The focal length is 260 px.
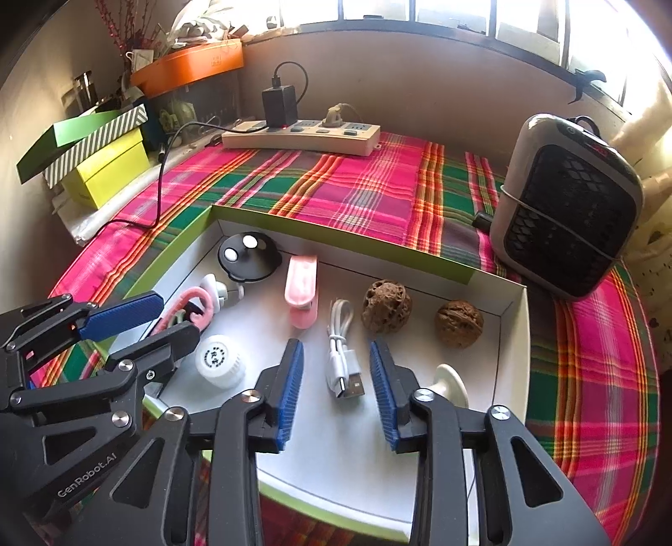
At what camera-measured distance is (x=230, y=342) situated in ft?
0.429

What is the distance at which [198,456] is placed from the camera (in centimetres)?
6.1

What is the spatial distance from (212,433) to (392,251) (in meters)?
0.132

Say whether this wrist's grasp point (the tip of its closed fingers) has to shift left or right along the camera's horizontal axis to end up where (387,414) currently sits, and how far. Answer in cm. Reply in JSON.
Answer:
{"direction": "right", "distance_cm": 1.7}

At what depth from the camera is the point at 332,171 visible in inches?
11.11

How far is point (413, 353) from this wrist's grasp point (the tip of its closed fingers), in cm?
4.7

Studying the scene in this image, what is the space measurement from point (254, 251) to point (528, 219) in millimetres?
197

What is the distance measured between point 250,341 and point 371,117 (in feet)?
1.489

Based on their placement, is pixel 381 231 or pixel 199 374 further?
pixel 381 231

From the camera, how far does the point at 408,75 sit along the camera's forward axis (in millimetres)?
328

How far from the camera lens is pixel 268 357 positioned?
143mm

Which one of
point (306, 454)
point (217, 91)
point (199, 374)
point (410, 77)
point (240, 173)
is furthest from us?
point (217, 91)

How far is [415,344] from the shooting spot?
144mm

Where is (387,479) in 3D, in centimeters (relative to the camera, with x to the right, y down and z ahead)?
(2.7, 9.8, 9.9)

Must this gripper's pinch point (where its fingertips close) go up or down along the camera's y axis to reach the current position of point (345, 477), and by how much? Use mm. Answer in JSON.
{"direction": "down", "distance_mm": 60}

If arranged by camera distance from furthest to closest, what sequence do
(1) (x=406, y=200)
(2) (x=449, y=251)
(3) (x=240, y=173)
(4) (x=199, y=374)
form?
1. (3) (x=240, y=173)
2. (1) (x=406, y=200)
3. (2) (x=449, y=251)
4. (4) (x=199, y=374)

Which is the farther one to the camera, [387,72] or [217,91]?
[217,91]

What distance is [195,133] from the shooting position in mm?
423

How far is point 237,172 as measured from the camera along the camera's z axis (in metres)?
0.298

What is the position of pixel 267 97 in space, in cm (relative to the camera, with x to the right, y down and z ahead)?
(-9.7, -27.1, 30.0)

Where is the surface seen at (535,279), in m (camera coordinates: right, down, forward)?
(0.161, -0.002, 0.161)

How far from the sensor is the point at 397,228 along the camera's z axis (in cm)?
21.4

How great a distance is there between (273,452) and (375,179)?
268 mm

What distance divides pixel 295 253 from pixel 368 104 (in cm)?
38.7

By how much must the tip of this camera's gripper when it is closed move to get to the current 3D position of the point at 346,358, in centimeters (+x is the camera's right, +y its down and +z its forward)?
(0.6, 0.4, 0.4)

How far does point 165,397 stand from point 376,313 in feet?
0.456
